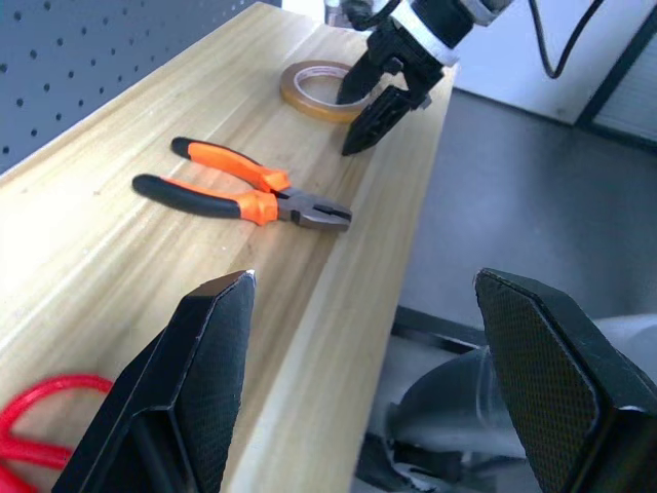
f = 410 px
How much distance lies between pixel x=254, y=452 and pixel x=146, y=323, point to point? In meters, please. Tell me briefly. Looks like 0.095 m.
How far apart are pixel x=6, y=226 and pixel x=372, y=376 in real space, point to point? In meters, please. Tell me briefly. 0.252 m or so.
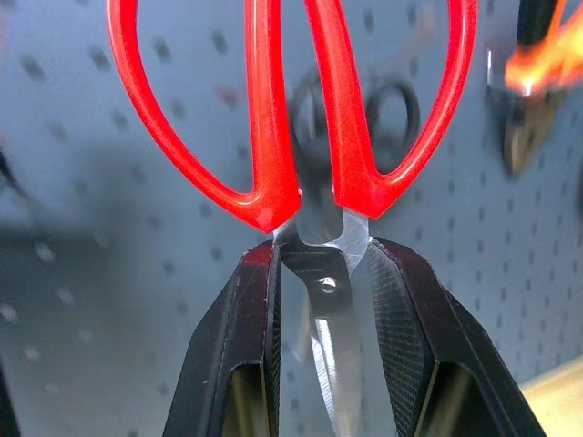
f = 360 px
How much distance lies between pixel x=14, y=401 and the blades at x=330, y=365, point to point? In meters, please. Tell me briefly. Looks like 0.195 m.
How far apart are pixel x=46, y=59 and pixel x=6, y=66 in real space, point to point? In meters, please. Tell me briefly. 0.015 m or so.
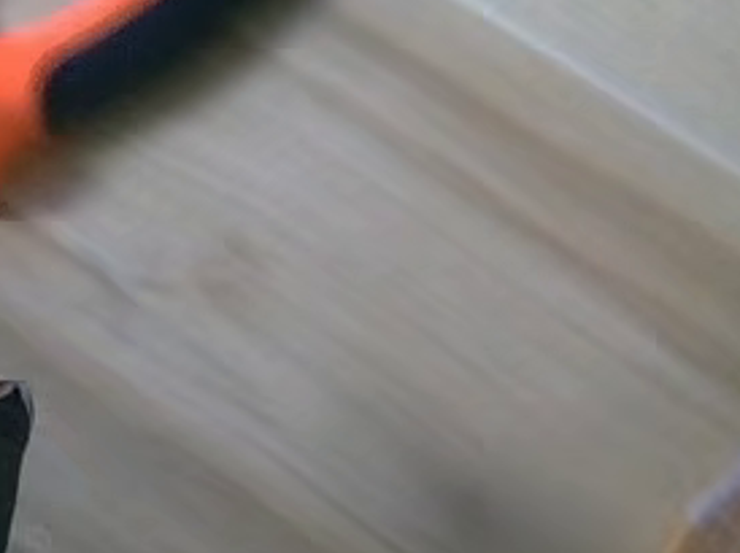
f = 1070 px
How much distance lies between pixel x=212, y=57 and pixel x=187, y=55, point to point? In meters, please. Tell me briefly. Looks like 0.005 m.
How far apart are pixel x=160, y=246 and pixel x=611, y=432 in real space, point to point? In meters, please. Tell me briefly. 0.075 m or so.
